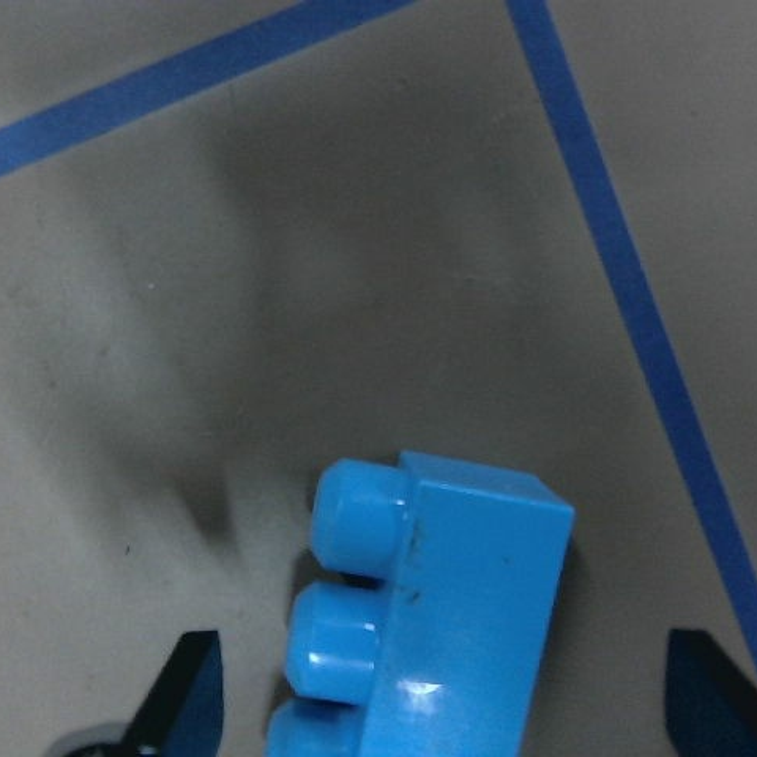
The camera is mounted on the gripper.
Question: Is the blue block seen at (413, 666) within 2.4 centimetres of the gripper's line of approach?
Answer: Yep

